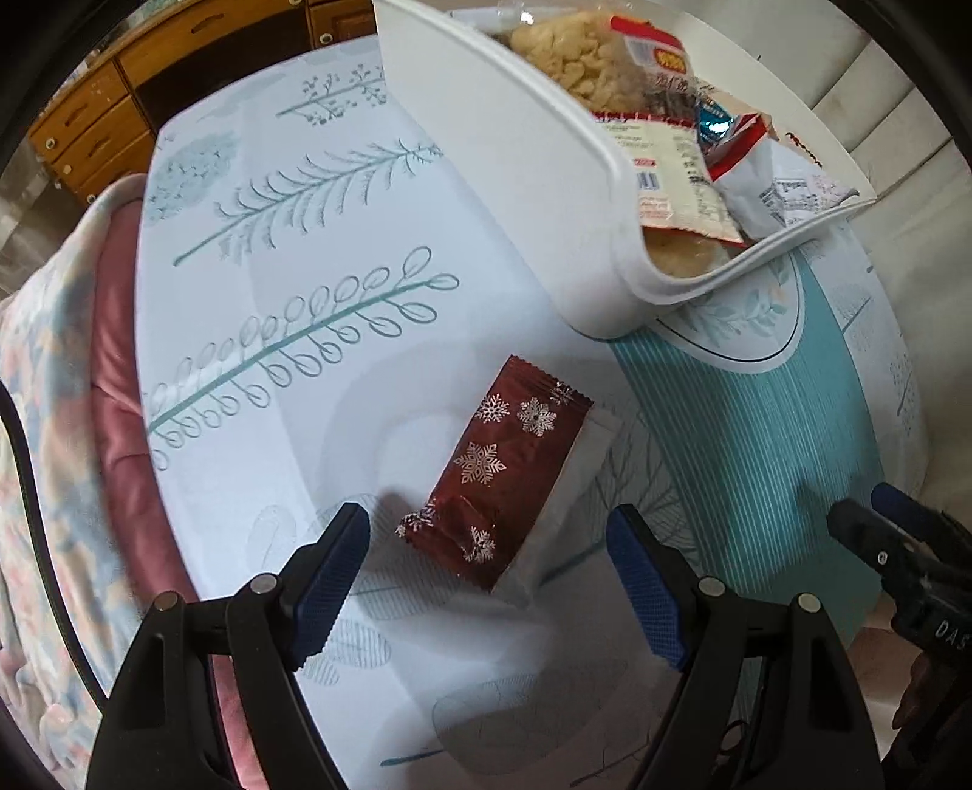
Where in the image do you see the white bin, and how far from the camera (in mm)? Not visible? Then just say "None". [529, 183], 111mm
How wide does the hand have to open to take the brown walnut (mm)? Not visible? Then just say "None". None
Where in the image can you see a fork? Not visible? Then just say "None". None
